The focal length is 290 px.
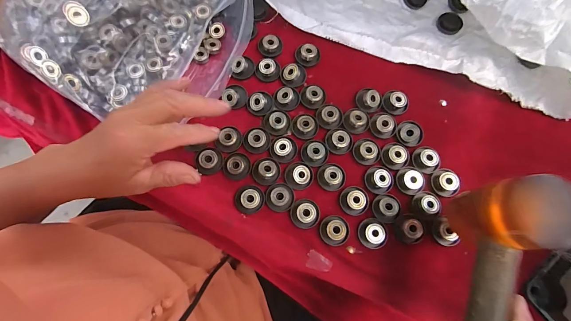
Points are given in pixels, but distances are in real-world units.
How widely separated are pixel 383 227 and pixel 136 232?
32.6cm

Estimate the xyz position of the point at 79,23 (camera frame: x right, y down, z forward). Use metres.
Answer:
(-0.230, -0.153, 0.323)

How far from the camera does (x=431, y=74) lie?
37.9cm

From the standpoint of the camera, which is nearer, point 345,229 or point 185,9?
point 345,229

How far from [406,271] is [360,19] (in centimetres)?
32.6

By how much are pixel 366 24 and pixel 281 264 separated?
1.154 feet

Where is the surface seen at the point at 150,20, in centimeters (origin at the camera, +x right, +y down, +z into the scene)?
(-16.6, -17.3, 35.6)

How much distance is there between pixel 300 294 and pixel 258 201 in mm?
171

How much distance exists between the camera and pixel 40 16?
319 millimetres

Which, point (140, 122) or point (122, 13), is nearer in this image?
point (140, 122)

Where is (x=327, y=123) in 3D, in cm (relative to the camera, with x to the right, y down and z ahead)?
(5.3, -4.6, 35.8)

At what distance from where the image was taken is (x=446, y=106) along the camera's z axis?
0.378 m

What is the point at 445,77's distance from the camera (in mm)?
379

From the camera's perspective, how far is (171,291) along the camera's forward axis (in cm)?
29.2

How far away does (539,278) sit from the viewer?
1.030ft

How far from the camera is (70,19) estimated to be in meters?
0.318

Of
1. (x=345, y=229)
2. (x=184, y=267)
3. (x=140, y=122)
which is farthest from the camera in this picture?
(x=184, y=267)

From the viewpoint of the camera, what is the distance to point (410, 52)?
0.380 metres

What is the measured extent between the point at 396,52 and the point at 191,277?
1.278 ft

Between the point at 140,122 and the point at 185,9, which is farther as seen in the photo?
the point at 185,9

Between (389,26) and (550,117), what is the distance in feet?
0.778

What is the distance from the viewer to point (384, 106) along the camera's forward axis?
367 mm

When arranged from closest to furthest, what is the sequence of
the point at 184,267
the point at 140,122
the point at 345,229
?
the point at 140,122 → the point at 345,229 → the point at 184,267
